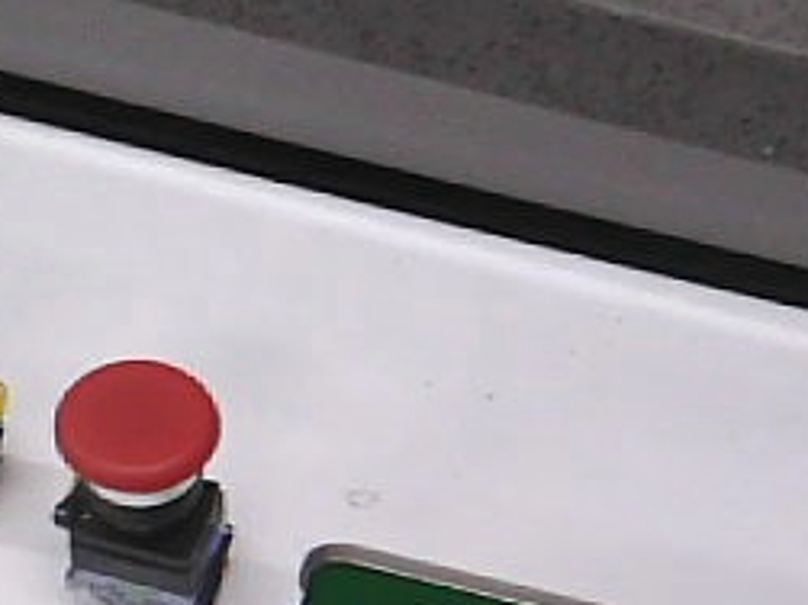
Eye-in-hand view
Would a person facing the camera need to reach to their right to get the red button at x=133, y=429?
yes
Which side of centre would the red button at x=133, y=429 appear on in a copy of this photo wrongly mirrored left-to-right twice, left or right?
left
